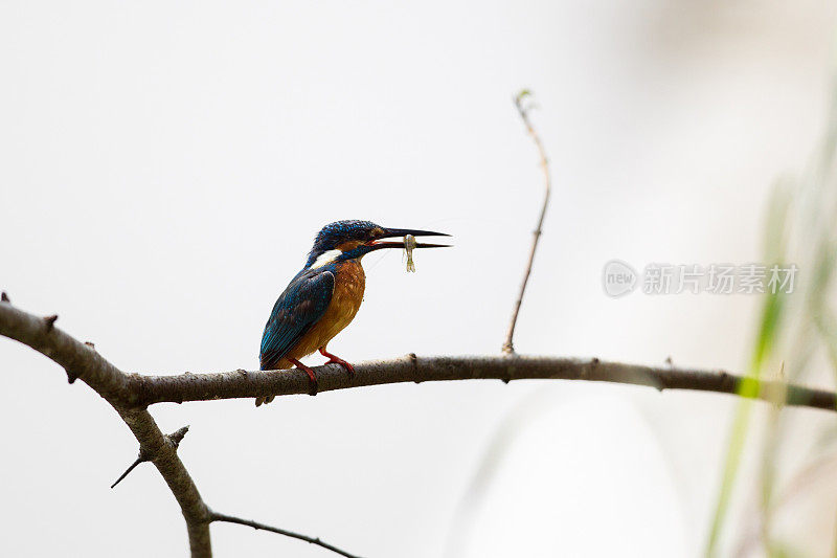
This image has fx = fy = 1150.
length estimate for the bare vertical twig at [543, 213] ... 0.131 metres.
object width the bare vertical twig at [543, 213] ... 0.003 metres.
